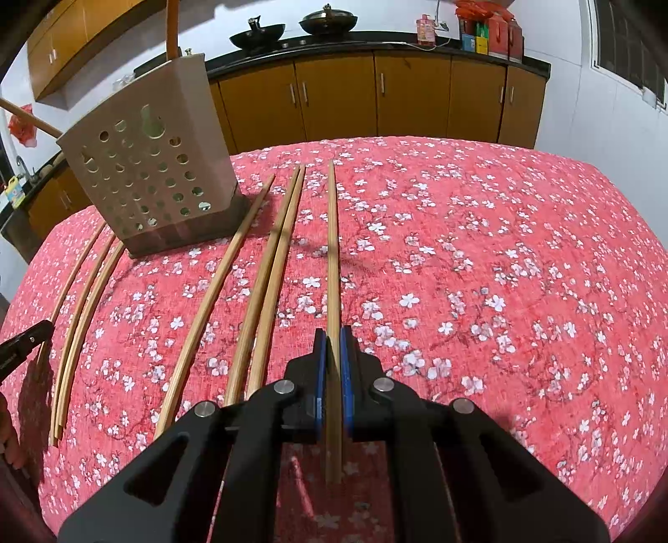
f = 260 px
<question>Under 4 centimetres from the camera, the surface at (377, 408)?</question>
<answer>no</answer>
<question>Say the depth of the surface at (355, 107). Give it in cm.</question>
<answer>Estimated at 109.2 centimetres.</answer>
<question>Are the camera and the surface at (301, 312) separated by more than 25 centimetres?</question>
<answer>no</answer>
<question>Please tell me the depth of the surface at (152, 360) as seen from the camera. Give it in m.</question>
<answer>Close to 0.125 metres.</answer>
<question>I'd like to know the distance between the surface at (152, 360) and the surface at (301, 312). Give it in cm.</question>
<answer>Estimated: 10.3 centimetres.</answer>
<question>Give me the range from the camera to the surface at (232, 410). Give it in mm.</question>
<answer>The depth is 67 millimetres.</answer>
